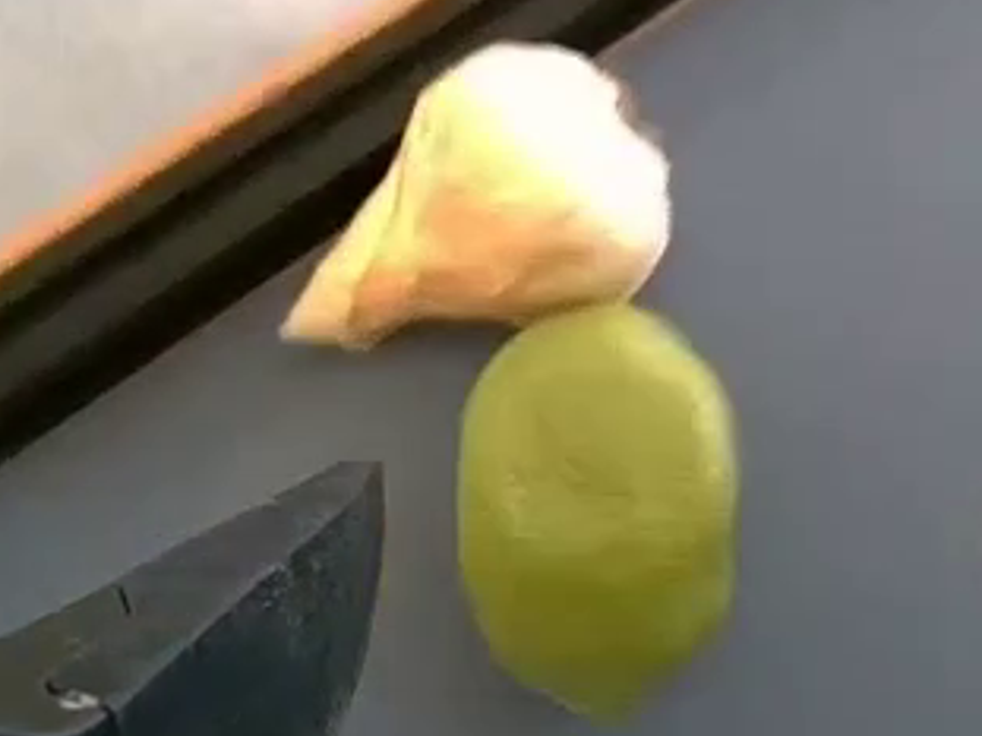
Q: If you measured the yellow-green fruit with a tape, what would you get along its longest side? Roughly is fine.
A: 6 cm
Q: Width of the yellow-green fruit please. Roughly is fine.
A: 4 cm
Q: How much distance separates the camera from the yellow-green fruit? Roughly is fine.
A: 14 cm
